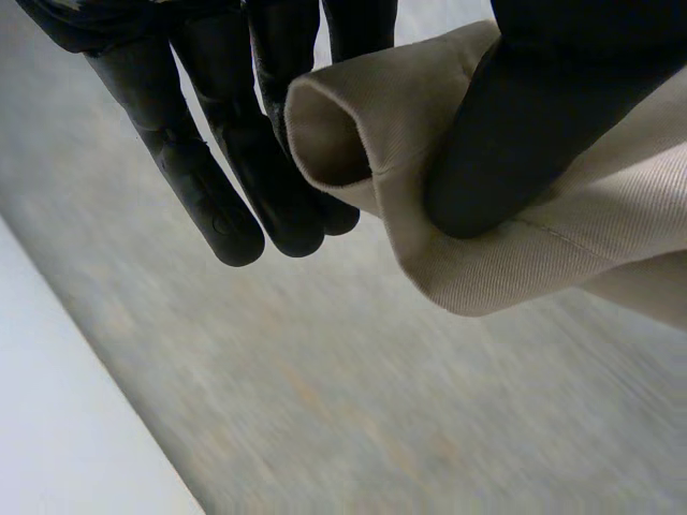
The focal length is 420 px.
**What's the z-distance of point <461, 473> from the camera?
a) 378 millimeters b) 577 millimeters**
b

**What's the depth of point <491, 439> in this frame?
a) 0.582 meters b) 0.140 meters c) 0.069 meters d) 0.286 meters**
a

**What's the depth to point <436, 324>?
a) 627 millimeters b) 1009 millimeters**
a

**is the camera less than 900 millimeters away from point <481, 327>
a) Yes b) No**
a

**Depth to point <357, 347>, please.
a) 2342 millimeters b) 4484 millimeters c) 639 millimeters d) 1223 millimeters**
c

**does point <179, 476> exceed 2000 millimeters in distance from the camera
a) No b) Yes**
a

